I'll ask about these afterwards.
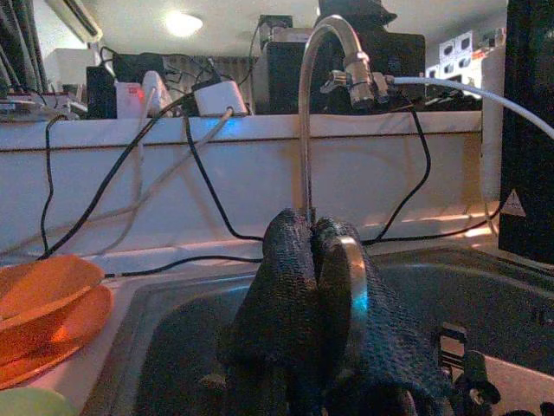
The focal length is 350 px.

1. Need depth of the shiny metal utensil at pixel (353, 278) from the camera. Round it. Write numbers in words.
six centimetres
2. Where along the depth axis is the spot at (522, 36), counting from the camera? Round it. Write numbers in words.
forty-nine centimetres
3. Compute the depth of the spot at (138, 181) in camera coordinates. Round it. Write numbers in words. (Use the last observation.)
fifty-three centimetres
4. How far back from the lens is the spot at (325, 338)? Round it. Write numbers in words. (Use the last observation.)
six centimetres
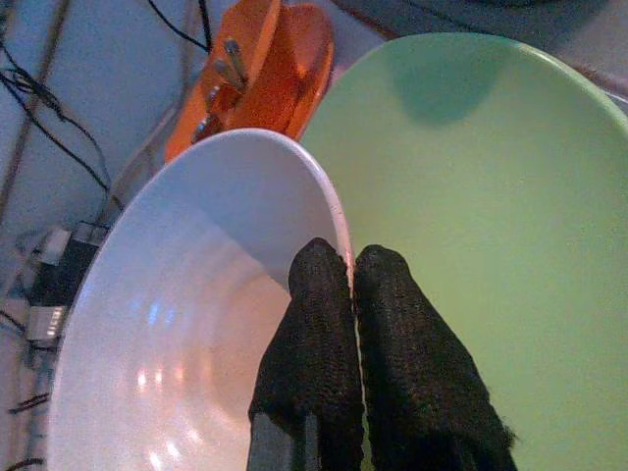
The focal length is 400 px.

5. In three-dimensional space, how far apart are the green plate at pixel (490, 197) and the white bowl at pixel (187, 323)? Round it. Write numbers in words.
fourteen centimetres
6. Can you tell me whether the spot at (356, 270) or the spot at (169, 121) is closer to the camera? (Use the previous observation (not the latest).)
the spot at (356, 270)
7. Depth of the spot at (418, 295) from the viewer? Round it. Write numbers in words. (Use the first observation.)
fifty-five centimetres
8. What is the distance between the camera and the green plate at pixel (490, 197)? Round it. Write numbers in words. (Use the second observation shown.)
fourteen centimetres
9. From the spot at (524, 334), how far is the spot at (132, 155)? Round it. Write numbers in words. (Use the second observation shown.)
fifty-five centimetres
